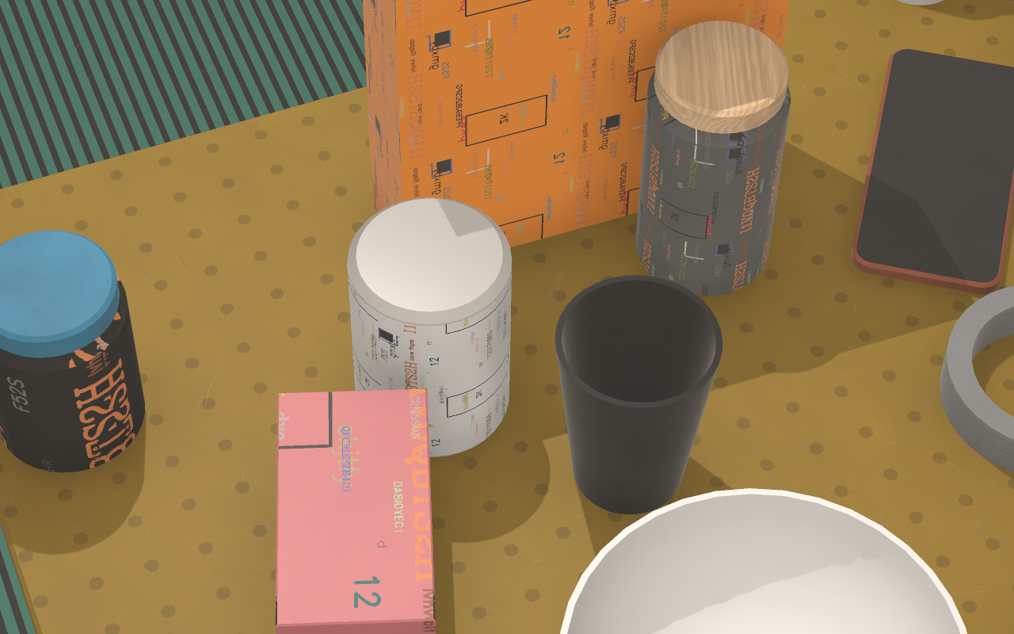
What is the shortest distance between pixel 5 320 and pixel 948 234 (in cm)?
47.6

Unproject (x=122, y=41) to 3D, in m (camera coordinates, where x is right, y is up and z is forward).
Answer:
(-0.389, 0.279, 2.542)

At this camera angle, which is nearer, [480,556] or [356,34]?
[480,556]

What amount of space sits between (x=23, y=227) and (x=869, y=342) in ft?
1.413

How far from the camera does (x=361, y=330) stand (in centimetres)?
113.8

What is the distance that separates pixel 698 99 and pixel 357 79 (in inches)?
54.62

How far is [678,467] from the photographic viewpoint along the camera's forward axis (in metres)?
1.154

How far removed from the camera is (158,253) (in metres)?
1.268

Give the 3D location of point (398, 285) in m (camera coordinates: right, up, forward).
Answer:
(-0.048, 0.014, 1.116)

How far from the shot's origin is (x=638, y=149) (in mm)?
1248

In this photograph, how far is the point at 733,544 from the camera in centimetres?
112.2

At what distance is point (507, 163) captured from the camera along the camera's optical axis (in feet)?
4.006

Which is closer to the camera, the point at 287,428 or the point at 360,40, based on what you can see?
the point at 287,428

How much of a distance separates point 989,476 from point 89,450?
42.4cm

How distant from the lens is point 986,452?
1192mm

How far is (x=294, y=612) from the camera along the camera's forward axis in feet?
3.449

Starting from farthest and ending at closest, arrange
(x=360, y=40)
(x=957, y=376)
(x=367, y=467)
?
(x=360, y=40)
(x=957, y=376)
(x=367, y=467)
